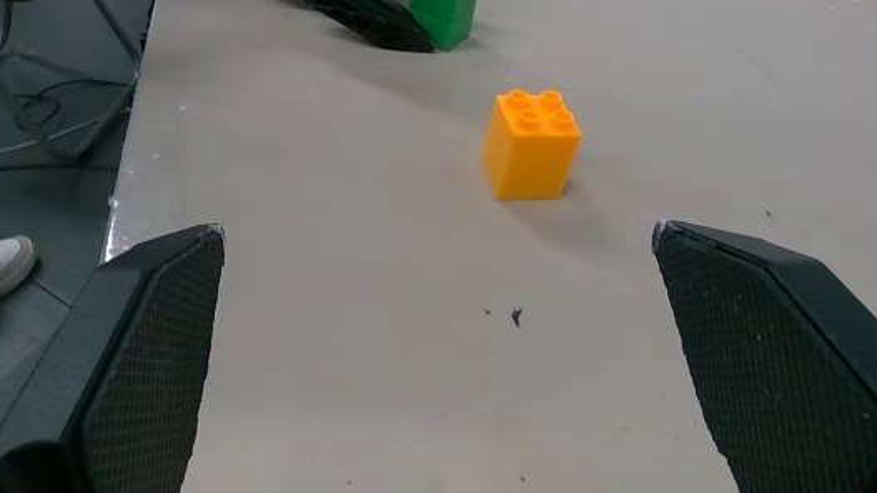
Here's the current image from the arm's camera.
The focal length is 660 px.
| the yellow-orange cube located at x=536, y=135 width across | 4 centimetres |
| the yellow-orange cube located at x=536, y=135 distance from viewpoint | 27 centimetres |
